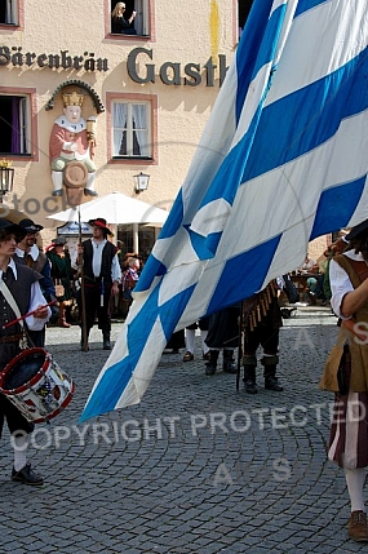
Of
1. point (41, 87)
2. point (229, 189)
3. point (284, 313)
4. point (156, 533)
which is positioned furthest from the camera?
point (41, 87)

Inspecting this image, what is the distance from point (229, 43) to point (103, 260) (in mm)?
12213

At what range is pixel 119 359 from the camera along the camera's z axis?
12.7 feet

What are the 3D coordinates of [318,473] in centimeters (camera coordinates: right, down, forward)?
(94, 137, 573)

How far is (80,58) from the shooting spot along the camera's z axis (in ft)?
68.5

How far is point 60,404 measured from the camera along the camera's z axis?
219 inches

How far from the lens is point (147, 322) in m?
3.81

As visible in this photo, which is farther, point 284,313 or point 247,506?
point 284,313

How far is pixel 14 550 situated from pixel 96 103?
17688 millimetres

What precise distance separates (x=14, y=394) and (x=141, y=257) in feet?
46.8

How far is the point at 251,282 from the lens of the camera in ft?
12.5

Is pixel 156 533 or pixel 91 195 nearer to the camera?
pixel 156 533

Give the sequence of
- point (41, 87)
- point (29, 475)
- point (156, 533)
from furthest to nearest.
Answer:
point (41, 87)
point (29, 475)
point (156, 533)

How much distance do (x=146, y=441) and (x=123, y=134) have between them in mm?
15857

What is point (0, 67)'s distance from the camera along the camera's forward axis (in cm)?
2013

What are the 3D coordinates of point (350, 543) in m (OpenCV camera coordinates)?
(0.90, 1.43, 4.41)

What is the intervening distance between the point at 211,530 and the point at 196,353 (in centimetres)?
717

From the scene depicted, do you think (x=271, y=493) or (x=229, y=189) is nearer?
(x=229, y=189)

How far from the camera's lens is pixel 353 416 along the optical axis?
174 inches

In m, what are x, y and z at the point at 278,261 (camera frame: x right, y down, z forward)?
(0.44, -0.07, 3.81)

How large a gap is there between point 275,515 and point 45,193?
1669 cm

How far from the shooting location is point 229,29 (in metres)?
22.5

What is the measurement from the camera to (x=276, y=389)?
8767 millimetres
